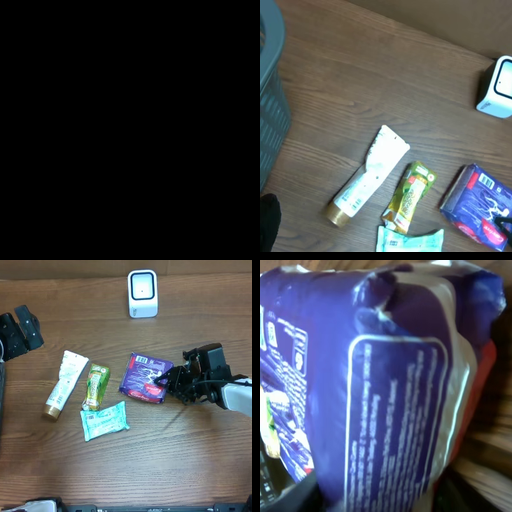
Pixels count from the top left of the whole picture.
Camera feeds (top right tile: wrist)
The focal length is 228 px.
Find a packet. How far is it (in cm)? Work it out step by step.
Pixel: (482, 206)
Endpoints: (465, 233), (501, 183)
Size in pixels = sqrt((501 - 465)^2 + (233 - 183)^2) = 62 px
Real size: about 12.5 cm
Distance from the camera = focal length * real size / size in pixels = 228 * 12.5 / 62 = 46.0 cm
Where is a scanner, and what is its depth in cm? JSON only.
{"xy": [505, 85], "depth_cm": 51.8}
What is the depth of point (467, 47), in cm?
61.1
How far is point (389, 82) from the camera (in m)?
0.54
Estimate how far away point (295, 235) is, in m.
0.42
